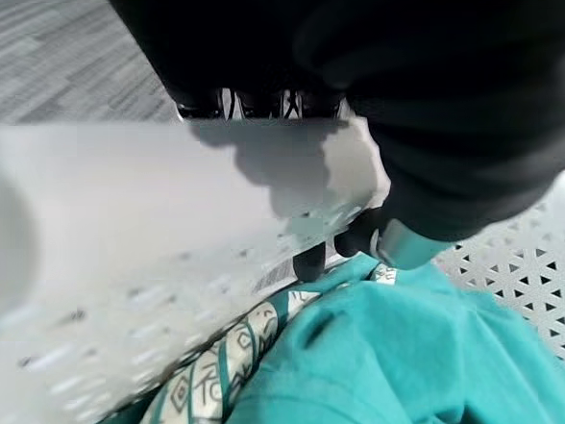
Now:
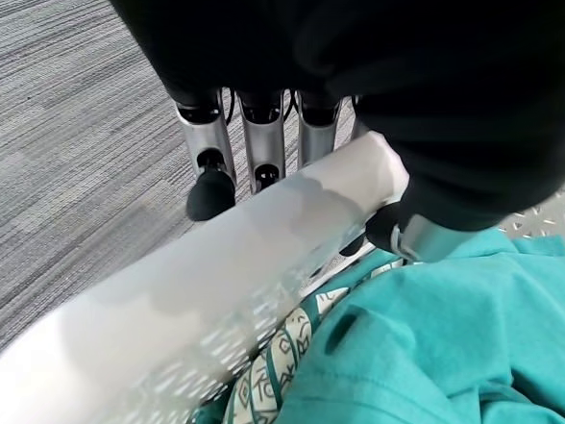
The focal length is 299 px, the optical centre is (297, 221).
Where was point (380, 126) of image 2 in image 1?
on the gripper
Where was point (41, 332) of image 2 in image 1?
out of view
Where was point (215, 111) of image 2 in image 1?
on the gripper
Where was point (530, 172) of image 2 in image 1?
on the gripper
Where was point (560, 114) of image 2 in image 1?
on the gripper
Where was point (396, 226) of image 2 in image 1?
on the gripper
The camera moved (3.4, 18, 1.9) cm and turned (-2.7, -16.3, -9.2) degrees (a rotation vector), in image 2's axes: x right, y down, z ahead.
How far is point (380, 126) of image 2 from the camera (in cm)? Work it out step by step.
Same point in image 1: it moves with the camera, so can't triangulate
Estimated depth: about 6.2 cm
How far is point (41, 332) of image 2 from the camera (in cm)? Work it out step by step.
Same point in image 1: out of view, so can't triangulate
Estimated depth: about 6.3 cm
